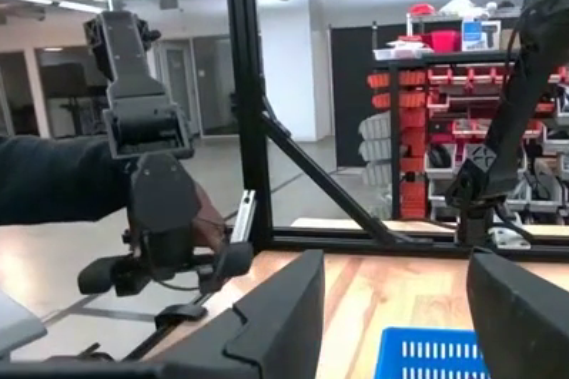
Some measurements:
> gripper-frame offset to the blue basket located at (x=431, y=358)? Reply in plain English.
About 6.2 centimeters to the right, 23.1 centimeters down and 23.6 centimeters forward.
